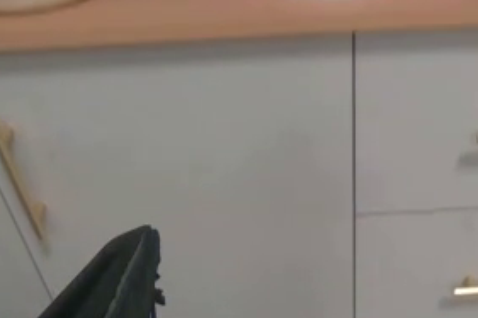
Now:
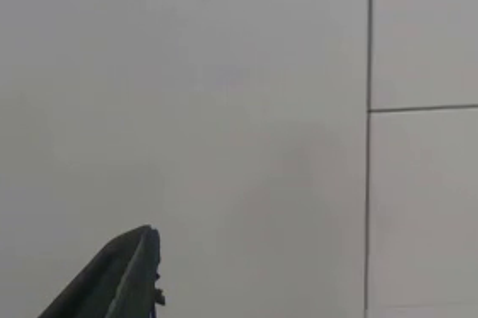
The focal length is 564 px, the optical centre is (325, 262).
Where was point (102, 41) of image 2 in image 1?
[185, 181]
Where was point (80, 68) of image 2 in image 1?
[169, 196]
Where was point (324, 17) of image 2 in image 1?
[325, 167]
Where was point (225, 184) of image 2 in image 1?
[259, 262]
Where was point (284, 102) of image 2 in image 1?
[300, 214]
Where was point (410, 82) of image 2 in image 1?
[381, 200]
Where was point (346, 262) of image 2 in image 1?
[340, 310]
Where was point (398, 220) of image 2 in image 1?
[376, 282]
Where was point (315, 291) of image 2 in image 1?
out of view
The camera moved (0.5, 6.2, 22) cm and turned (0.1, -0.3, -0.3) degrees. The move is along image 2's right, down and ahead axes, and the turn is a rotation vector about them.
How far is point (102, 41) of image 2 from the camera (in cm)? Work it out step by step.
In image 1: (185, 181)
Lens distortion: small
Corrected for the turn = (185, 181) rotated by (-0.1, 0.3, 0.3) degrees = (189, 181)
Parallax in y = 181 - 41 = 140 px
Pixels from centre = 181 - 262 = -81 px
Depth = (focal length * move down - pixels from centre * move ahead) / parallax = (564 * 6.2 - (-81) * 22) / 140 = (3496.8 - (-1782)) / 140 = 5278.8 / 140 = 37.7 cm
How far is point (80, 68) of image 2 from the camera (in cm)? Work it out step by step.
In image 1: (169, 196)
Lens distortion: small
Corrected for the turn = (169, 196) rotated by (-0.1, 0.3, 0.3) degrees = (173, 196)
Parallax in y = 196 - 68 = 128 px
Pixels from centre = 196 - 262 = -66 px
Depth = (focal length * move down - pixels from centre * move ahead) / parallax = (564 * 6.2 - (-66) * 22) / 128 = (3496.8 - (-1452)) / 128 = 4948.8 / 128 = 38.7 cm
